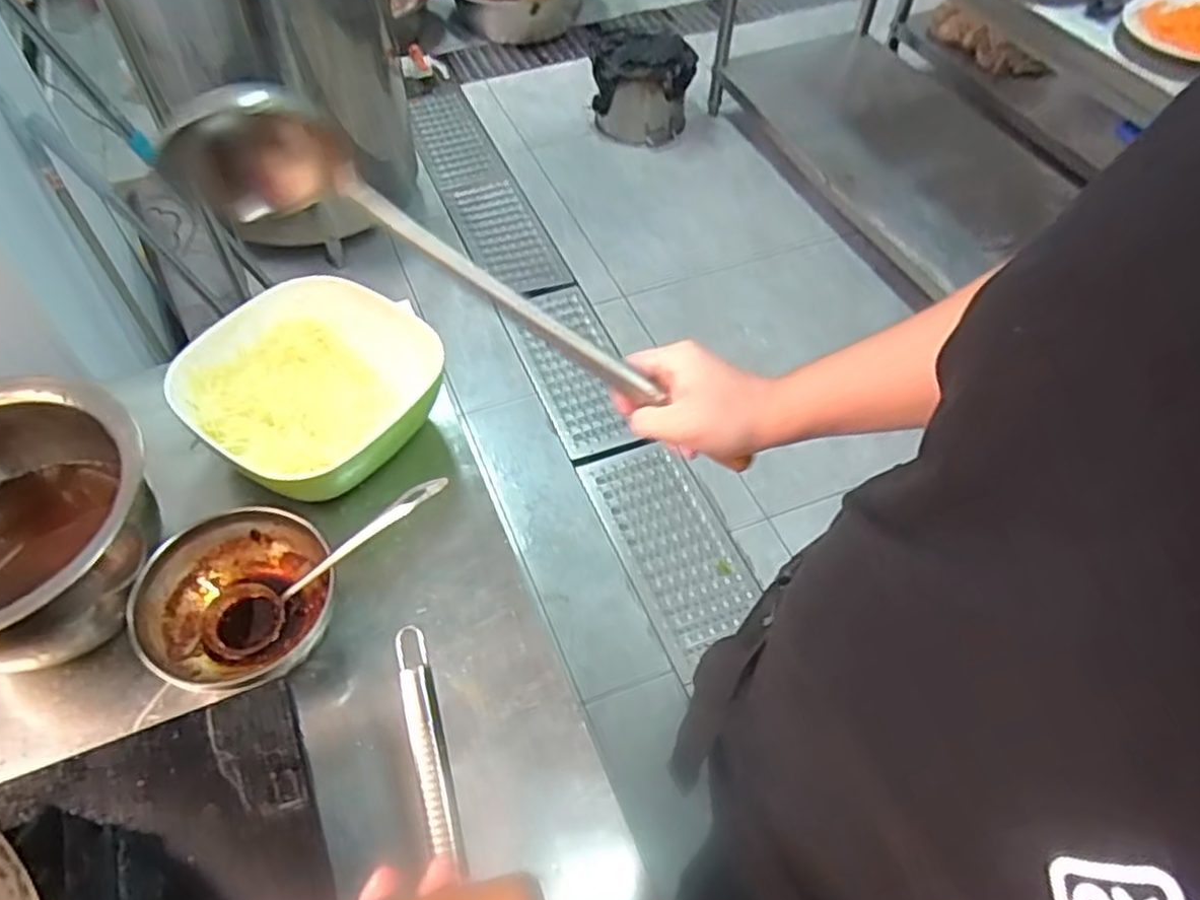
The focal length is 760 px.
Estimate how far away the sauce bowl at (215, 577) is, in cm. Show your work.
Edges: (127, 604), (332, 604)
Physical size: about 18.6 cm
Size in pixels = 332 - 127 = 205 px
Depth = focal length * physical size / size in pixels = 760 * 18.6 / 205 = 69.0 cm
